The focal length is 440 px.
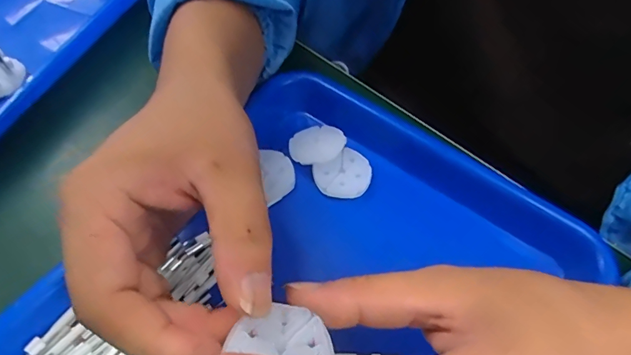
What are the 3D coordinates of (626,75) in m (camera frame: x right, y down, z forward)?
(0.178, -0.058, 0.252)

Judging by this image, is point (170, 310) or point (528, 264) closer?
point (170, 310)

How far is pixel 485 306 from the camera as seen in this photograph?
154mm

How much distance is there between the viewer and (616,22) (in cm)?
24.4

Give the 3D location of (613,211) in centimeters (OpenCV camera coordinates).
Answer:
(18.8, 2.1, 27.7)

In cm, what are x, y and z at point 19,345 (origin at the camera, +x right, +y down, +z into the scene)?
(-15.0, 8.5, 22.3)

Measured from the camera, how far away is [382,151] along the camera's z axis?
0.33 metres

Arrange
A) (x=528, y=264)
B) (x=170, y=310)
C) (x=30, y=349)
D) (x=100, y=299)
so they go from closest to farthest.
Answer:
(x=100, y=299)
(x=170, y=310)
(x=30, y=349)
(x=528, y=264)

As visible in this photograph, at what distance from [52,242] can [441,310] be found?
0.823ft

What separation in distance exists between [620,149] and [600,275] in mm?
80

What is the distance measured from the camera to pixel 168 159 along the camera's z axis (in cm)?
17.2

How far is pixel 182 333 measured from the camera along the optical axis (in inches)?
5.97

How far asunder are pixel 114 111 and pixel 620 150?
1.182 ft

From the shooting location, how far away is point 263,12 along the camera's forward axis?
29.7cm

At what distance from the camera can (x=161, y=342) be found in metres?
0.15

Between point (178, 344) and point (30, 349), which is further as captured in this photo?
point (30, 349)

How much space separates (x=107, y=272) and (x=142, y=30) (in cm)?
29.0

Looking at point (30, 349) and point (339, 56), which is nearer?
point (30, 349)

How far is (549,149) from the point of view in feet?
1.02

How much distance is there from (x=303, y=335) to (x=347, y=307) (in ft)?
0.06

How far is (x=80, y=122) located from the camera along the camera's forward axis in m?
0.34

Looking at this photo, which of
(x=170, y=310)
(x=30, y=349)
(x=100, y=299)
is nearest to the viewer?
(x=100, y=299)
